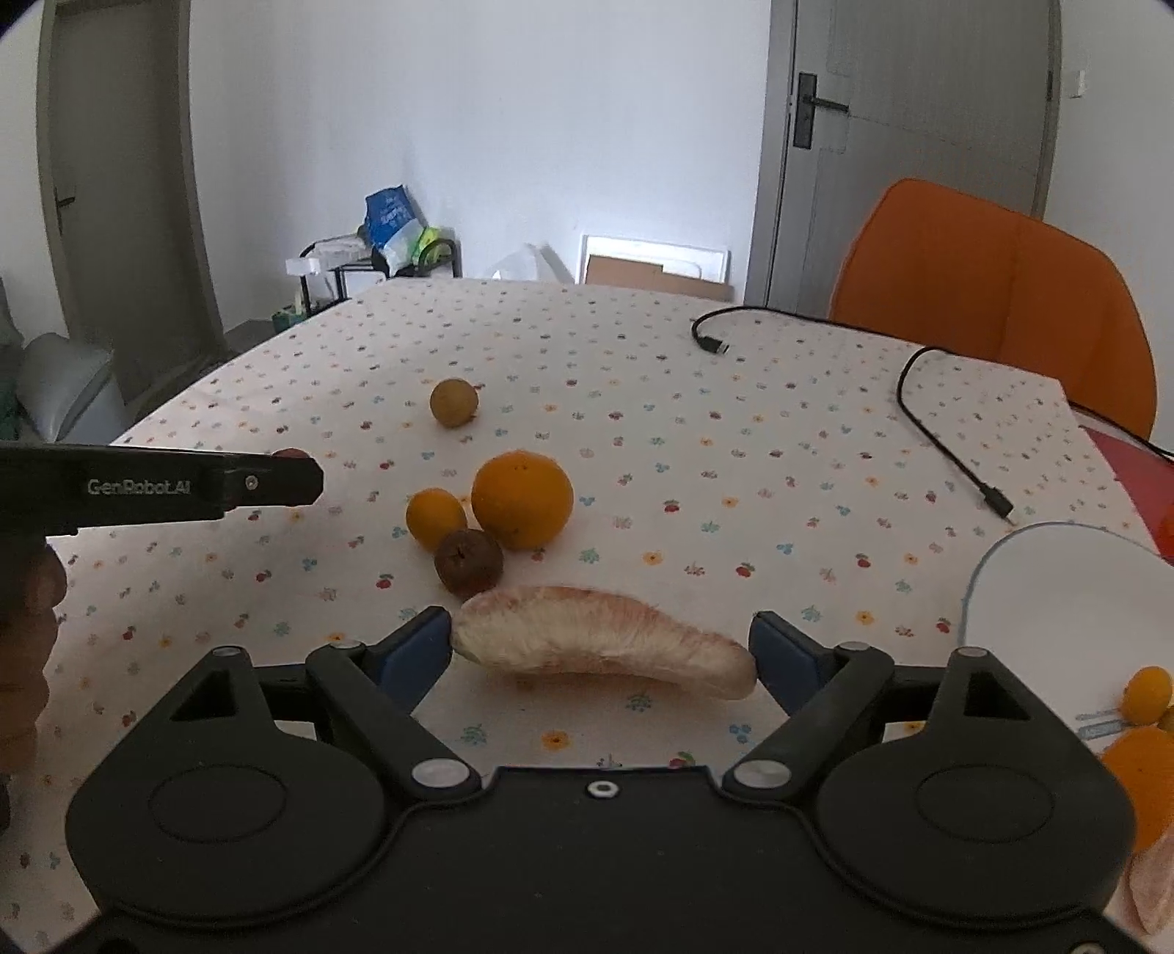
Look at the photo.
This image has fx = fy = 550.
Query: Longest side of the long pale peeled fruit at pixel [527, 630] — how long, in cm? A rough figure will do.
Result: 7 centimeters
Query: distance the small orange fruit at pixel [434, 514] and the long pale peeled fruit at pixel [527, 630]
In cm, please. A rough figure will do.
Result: 10 centimeters
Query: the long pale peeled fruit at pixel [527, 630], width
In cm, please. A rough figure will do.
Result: 2 centimeters
